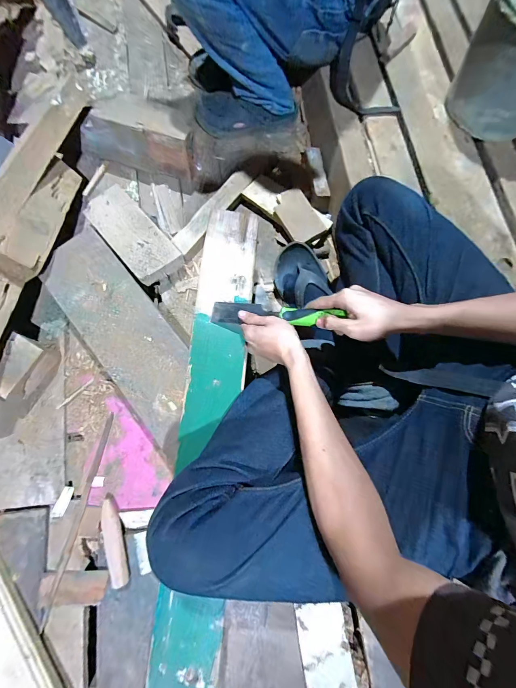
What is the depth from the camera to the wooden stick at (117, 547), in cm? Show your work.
Opposite edges: (106, 495), (120, 589)
Real span parallel to the image plane ≈ 17.5 cm
Span in the image = sqrt((120 - 106)^2 + (589 - 495)^2) = 95 px
Focal length ≈ 290 px
Depth = focal length * real span / span in the image = 290 * 17.5 / 95 = 53.4 cm
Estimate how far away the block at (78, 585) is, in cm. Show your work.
Opposite edges: (39, 587), (107, 587)
Real span parallel to the image plane ≈ 12.3 cm
Span in the image = 107 - 39 = 68 px
Depth = focal length * real span / span in the image = 290 * 12.3 / 68 = 52.5 cm
